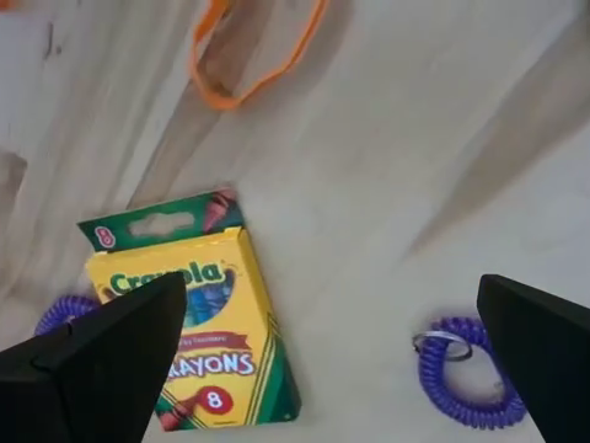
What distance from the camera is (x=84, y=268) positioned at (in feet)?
0.594

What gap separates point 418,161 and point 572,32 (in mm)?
60

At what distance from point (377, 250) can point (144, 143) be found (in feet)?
0.332

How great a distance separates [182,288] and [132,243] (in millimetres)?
77

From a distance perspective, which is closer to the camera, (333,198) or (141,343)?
(141,343)

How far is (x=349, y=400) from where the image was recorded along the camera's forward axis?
192 millimetres

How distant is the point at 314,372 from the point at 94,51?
0.534ft

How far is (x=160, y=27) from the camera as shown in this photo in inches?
5.41

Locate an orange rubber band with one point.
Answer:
(255, 55)

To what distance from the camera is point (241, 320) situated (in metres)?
0.170

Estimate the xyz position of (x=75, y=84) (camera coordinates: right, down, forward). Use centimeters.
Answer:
(-8.2, -5.1, 14.8)

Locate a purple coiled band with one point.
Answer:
(466,372)

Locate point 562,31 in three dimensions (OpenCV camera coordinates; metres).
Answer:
(0.084, -0.060, 0.124)

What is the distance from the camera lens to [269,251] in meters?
0.166

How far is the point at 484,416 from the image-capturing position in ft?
0.577

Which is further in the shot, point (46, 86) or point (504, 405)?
point (504, 405)

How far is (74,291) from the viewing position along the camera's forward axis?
0.612ft

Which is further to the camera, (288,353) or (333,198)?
(288,353)

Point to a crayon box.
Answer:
[193, 323]

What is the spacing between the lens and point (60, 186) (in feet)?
0.546
